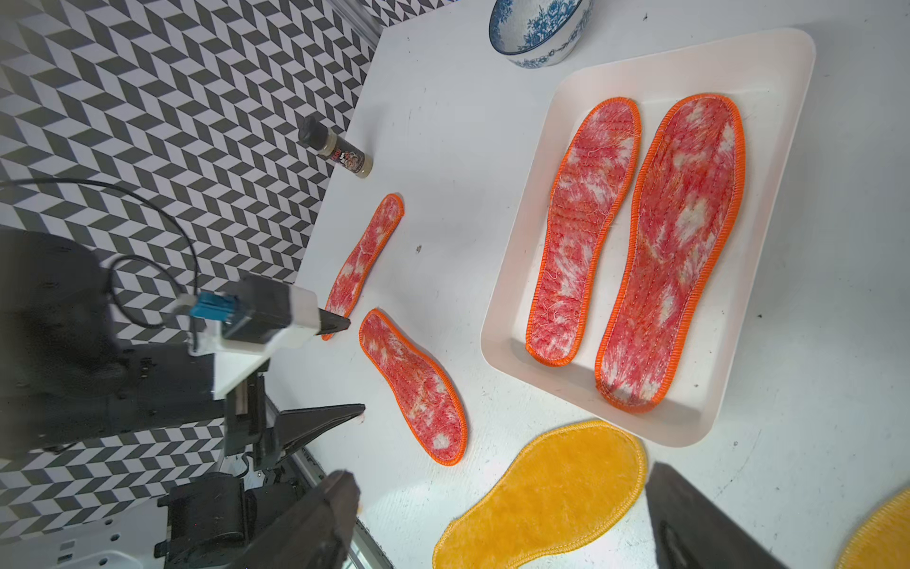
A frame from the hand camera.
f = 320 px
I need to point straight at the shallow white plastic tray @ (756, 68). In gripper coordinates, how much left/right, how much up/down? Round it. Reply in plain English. It's 0.20 m right and 0.13 m up.
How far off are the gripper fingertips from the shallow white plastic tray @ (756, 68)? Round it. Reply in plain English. About 0.33 m straight-line.
